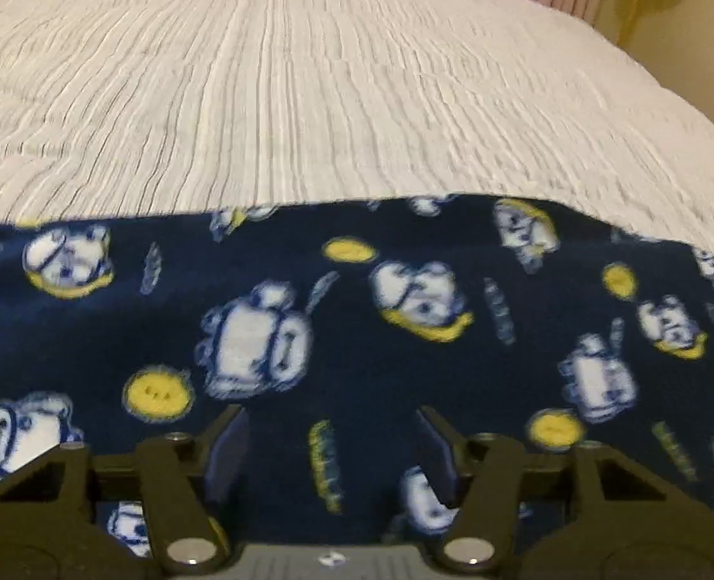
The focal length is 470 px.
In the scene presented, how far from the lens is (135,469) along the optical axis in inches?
3.34

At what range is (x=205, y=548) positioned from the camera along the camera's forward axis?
0.060 metres

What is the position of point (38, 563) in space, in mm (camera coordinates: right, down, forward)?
(-44, 38, 48)

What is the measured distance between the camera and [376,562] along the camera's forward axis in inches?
2.38

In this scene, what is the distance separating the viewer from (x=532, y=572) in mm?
54

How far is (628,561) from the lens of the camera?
5.2 centimetres

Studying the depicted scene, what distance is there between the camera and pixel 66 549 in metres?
0.053

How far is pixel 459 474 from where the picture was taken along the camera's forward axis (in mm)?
92

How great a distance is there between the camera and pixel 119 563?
0.053 m

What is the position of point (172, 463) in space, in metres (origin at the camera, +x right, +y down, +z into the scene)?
(-0.037, 0.035, 0.087)

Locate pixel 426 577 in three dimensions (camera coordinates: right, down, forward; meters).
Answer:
(0.010, 0.039, 0.057)

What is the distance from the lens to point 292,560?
2.37 inches
